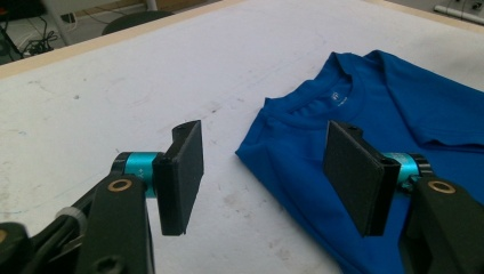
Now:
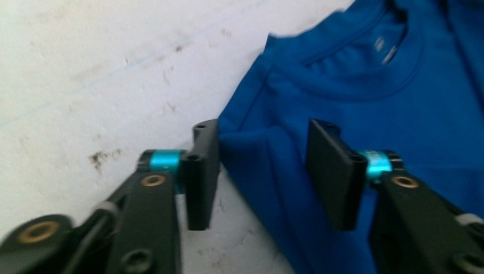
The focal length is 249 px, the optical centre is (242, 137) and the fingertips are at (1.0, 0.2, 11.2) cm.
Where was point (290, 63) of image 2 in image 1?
[280, 112]
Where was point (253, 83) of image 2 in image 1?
[259, 124]
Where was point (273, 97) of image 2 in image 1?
[271, 131]
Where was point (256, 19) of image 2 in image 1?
[257, 91]
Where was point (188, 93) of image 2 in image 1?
[222, 134]
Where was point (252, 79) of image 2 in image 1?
[258, 121]
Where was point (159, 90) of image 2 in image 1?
[205, 134]
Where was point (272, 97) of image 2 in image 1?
[270, 131]
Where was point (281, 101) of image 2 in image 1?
[276, 132]
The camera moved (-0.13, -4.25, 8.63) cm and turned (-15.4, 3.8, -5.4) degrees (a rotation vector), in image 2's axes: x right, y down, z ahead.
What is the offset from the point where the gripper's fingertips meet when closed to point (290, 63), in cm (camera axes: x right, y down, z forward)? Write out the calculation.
Match in image 1: (280, 112)
Lens distortion: small
Corrected for the turn = (280, 112) rotated by (15.4, -3.8, 5.4) degrees = (271, 45)
Disparity in x = 271 - 290 = -19 px
Pixels from centre = 271 - 242 = 29 px
Depth = (focal length × move right - pixels from centre × move ahead) / disparity = (249 × (-0.13) - 29 × 8.63) / (-19) = (-32.37 - 250.27) / (-19) = -282.64 / (-19) = 14.9 cm
Right of the camera = (x - centre x) × depth / focal length = (290 - 242) × 14.9 / 249 = 2.9 cm
Down from the camera = (y - centre y) × depth / focal length = (63 - 137) × 14.9 / 249 = -4.4 cm
Offset = (right, down, depth) - fingertips = (2.9, -4.4, 14.9) - (1.0, 0.2, 11.2) = (1.9, -4.6, 3.7) cm
Would closing now pinch that exact spot? no
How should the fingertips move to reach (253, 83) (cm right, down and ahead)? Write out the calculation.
Match in image 1: (259, 124)
Lens distortion: small
Corrected for the turn = (259, 124) rotated by (15.4, -3.8, 5.4) degrees = (247, 55)
Disparity in y = 55 - 83 = -28 px
Pixels from centre = 55 - 137 = -82 px
Depth = (focal length × move down - pixels from centre × move ahead) / disparity = (249 × (-4.25) - (-82) × 8.63) / (-28) = (-1058.25 - (-707.66)) / (-28) = -350.59 / (-28) = 12.5 cm
Right of the camera = (x - centre x) × depth / focal length = (253 - 242) × 12.5 / 249 = 0.6 cm
Down from the camera = (y - centre y) × depth / focal length = (83 - 137) × 12.5 / 249 = -2.7 cm
Offset = (right, down, depth) - fingertips = (0.6, -2.7, 12.5) - (1.0, 0.2, 11.2) = (-0.4, -2.9, 1.3) cm
Would closing now pinch that exact spot? no
